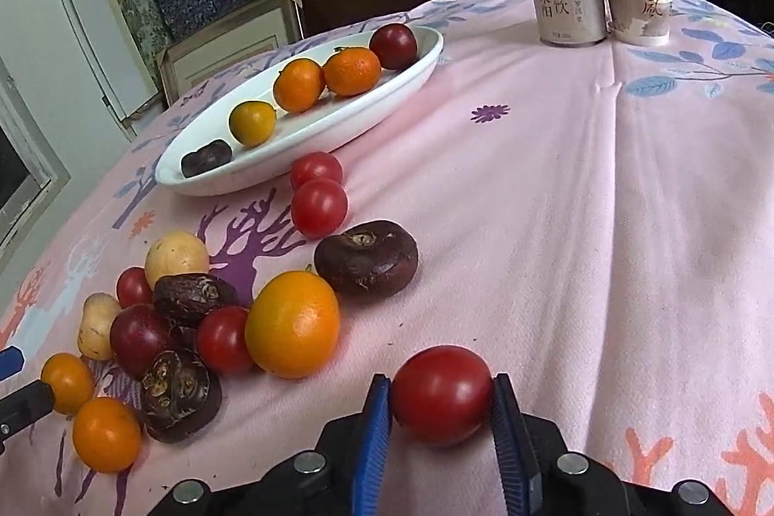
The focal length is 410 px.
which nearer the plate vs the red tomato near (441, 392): red tomato
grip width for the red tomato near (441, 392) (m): 0.027
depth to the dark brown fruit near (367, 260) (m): 0.152
